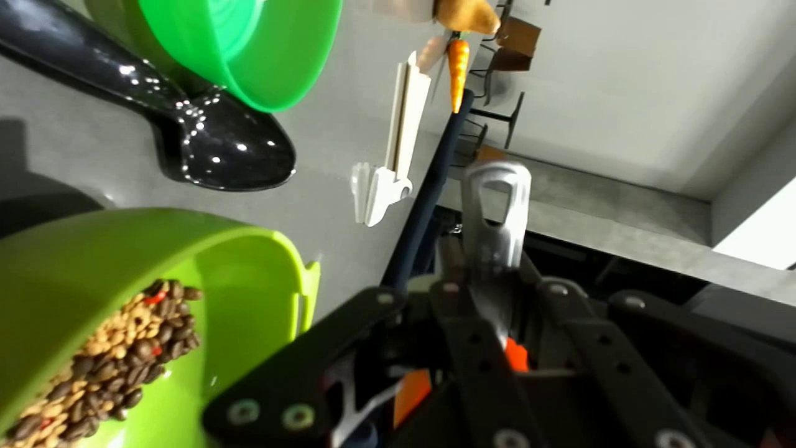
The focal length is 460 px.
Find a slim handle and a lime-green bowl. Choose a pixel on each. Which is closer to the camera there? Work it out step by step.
Slim handle: pixel (48, 33), depth ≈ 14.2 cm
Lime-green bowl: pixel (78, 263), depth ≈ 11.3 cm
Compare the depths: 11.3 < 14.2
Closer: lime-green bowl
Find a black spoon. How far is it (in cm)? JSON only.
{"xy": [236, 147], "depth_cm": 24.2}
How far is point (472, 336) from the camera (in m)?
0.099
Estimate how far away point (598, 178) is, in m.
4.527
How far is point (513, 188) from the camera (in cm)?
14.2
